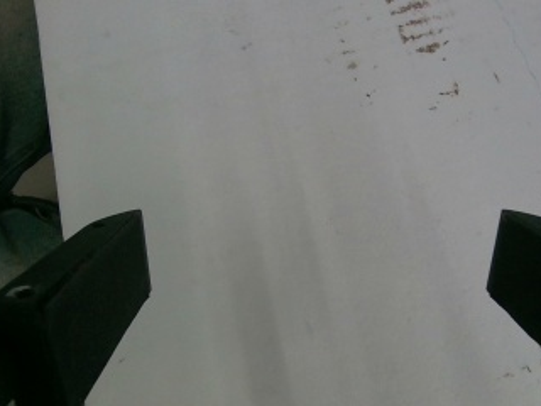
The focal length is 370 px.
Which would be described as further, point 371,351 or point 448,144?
point 448,144

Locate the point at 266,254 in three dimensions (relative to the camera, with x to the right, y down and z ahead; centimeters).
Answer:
(-0.2, 2.8, 19.9)

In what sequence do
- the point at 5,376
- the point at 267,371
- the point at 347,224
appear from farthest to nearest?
the point at 347,224 → the point at 267,371 → the point at 5,376

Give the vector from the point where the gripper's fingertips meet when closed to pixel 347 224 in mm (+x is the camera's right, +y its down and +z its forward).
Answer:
(30, 5, 92)

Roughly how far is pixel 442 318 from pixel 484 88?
0.483 ft

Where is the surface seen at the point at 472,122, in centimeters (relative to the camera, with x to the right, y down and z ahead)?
(12.6, -5.0, 22.2)

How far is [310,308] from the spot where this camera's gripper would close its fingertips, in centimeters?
9.4

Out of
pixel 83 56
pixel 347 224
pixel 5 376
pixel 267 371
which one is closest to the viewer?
pixel 5 376

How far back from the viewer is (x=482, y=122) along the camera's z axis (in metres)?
0.22

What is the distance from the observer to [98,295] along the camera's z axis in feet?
0.24

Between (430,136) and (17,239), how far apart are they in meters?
0.34

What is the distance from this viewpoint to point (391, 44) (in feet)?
0.77

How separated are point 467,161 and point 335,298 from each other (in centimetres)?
11.5

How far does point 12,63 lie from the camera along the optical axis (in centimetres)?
38.0

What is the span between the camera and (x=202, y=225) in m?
0.20

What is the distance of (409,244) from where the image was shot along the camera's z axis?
0.662 ft

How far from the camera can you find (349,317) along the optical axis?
0.19m

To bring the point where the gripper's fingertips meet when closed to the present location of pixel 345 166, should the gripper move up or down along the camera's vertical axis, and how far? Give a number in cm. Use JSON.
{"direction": "up", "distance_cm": 2.8}

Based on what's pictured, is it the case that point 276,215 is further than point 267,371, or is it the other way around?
point 276,215

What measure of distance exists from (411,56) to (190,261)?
18.7 centimetres

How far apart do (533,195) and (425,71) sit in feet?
0.33

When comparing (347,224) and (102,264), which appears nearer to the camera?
(102,264)

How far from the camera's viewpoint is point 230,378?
0.18 meters

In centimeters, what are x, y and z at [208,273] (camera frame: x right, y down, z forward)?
(-3.2, 3.7, 19.6)

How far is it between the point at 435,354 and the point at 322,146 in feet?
0.42

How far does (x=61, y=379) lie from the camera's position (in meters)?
0.06

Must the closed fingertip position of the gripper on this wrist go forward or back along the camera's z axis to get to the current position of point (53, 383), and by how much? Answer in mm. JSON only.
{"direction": "back", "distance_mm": 50}
